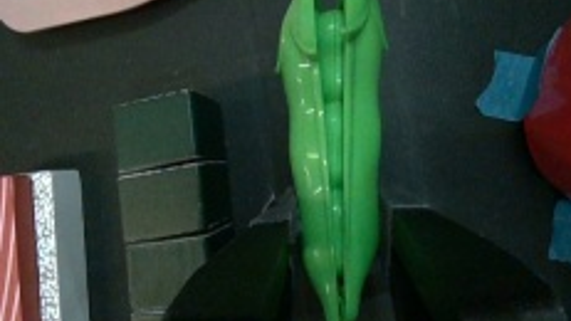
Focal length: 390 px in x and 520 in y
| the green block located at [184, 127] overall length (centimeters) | 4 |
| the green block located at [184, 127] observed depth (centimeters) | 16 |
